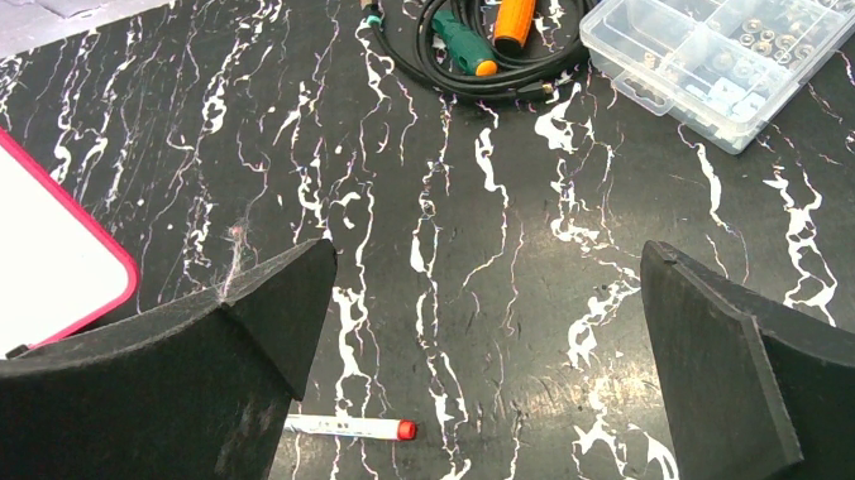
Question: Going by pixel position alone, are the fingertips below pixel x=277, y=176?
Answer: yes

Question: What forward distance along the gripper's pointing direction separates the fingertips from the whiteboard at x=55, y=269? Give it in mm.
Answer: about 118 mm

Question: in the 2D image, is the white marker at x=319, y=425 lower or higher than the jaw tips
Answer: lower

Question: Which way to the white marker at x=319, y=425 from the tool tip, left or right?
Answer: left

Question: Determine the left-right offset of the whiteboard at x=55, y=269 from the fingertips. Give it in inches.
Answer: 12.0 in left

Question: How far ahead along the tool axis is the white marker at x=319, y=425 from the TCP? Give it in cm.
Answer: about 2.0 cm

